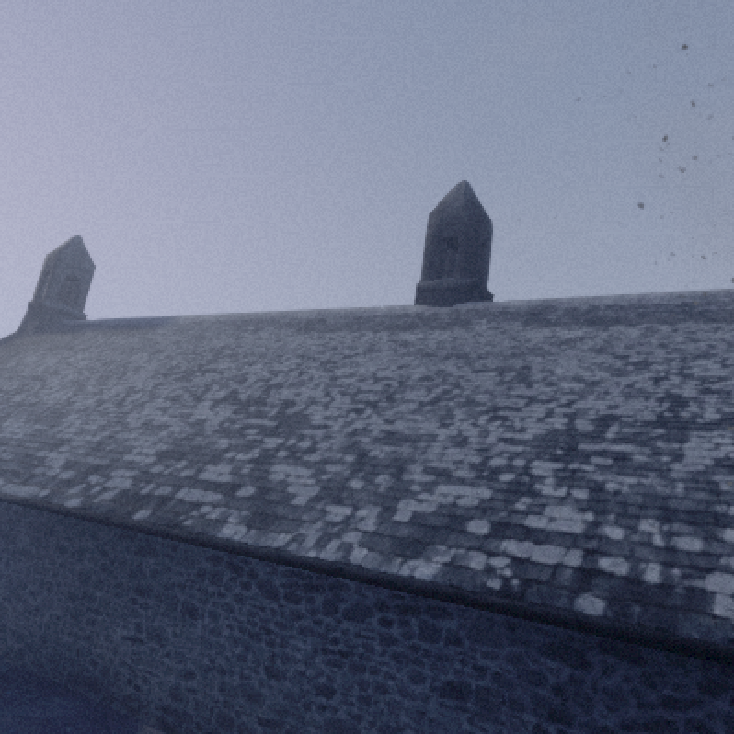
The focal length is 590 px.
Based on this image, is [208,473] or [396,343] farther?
[396,343]

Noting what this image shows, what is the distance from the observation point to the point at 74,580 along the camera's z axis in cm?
1184

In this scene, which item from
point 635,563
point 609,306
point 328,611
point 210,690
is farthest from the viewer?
point 609,306

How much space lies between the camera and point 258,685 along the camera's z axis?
9.07 metres

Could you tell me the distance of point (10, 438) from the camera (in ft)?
53.3

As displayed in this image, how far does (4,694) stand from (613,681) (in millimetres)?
9758

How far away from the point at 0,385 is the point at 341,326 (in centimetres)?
1181

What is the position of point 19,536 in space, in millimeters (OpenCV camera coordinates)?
(-7123, 3442, 13129)

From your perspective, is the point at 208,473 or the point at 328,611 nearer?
the point at 328,611

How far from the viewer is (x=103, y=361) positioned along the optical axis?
20.0m

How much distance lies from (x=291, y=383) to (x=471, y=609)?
26.9 feet

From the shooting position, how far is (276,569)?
9.38 metres

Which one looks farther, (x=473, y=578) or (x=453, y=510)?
(x=453, y=510)

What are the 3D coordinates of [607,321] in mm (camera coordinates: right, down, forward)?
(5648, -1083, 13278)

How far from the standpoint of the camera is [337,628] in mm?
8564

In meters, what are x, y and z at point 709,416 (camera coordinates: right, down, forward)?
(5.46, 0.78, 9.04)

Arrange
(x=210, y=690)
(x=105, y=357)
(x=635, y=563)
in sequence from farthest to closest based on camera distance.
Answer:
1. (x=105, y=357)
2. (x=210, y=690)
3. (x=635, y=563)

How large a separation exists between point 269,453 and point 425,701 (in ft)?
18.3

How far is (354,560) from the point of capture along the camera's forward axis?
8559mm

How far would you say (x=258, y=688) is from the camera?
9.05 m

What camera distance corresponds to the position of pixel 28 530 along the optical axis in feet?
42.7

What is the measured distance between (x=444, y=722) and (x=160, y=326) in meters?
18.0

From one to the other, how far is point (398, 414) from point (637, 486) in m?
5.02
